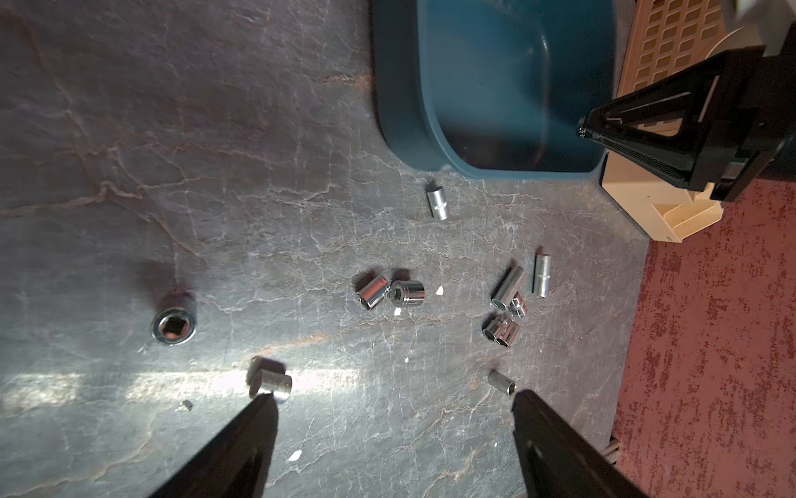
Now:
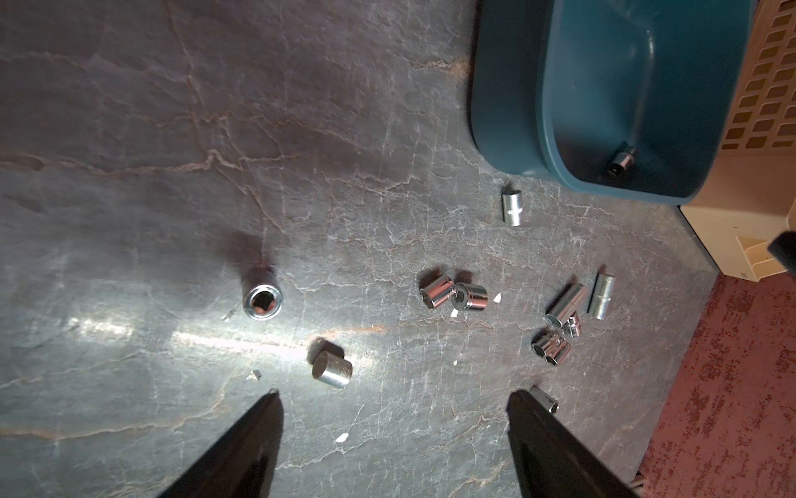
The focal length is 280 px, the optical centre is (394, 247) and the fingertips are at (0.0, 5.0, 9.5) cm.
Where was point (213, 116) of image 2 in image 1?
[101, 148]
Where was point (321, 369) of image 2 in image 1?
[257, 389]
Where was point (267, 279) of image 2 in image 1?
[183, 305]
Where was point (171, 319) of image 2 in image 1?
[76, 362]
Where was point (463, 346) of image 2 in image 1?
[412, 342]
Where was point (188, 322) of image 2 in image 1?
[98, 361]
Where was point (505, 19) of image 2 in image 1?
[390, 31]
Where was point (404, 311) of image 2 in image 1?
[344, 317]
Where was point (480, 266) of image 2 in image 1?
[416, 263]
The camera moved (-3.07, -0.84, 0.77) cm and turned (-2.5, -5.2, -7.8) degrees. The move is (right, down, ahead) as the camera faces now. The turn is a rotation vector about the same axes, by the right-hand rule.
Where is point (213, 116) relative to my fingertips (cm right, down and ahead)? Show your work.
Match in image 1: (101, 148)
Lens distortion: small
Without the rotation = (101, 148) rotated by (2.5, 5.2, 7.8) degrees = (160, 108)
Disparity in x = 160 - 213 = -53 px
Pixels from centre = 160 - 394 = -234 px
Depth = (focal length * move right - pixels from centre * move ahead) / disparity = (280 * (-3.07) - (-234) * 0.77) / (-53) = (-859.6 - (-180.18)) / (-53) = -679.42 / (-53) = 12.8 cm
Right of the camera ≈ -8.3 cm
Down from the camera ≈ -5.6 cm
Offset = (right, down, depth) - fingertips = (-8.3, -5.6, 12.8) - (0.0, 5.0, 9.5) = (-8.3, -10.6, 3.3) cm
If I closed now, would that point be between the fingertips? no
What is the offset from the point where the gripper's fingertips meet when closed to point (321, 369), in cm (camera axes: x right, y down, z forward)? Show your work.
Match in image 1: (257, 389)
Lens distortion: small
Without the rotation = (257, 389) rotated by (2.5, 5.2, 7.8) degrees = (274, 352)
Disparity in x = 274 - 321 = -47 px
Pixels from centre = 274 - 394 = -120 px
Depth = (focal length * move right - pixels from centre * move ahead) / disparity = (280 * (-3.07) - (-120) * 0.77) / (-47) = (-859.6 - (-92.4)) / (-47) = -767.2 / (-47) = 16.3 cm
Right of the camera ≈ -4.2 cm
Down from the camera ≈ 6.6 cm
Offset = (right, down, depth) - fingertips = (-4.2, 6.6, 16.3) - (0.0, 5.0, 9.5) = (-4.2, 1.6, 6.8) cm
If I closed now, would that point be between the fingertips? no
